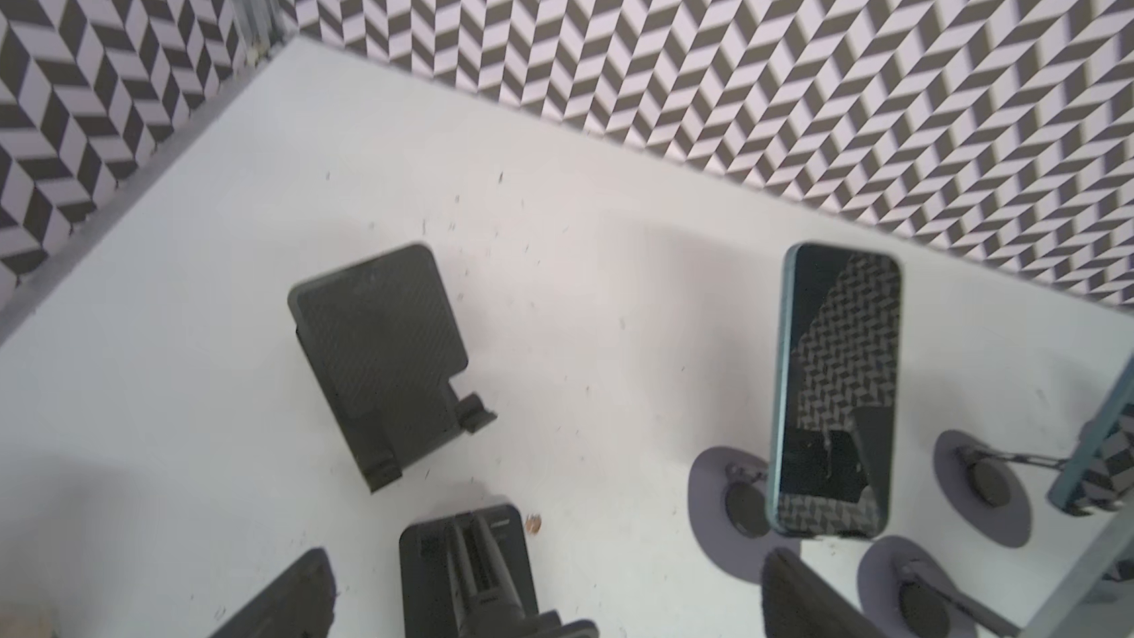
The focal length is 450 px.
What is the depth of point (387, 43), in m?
0.489
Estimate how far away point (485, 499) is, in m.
0.279
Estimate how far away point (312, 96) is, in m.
0.440
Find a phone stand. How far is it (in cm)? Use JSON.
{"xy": [379, 340], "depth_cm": 22.6}
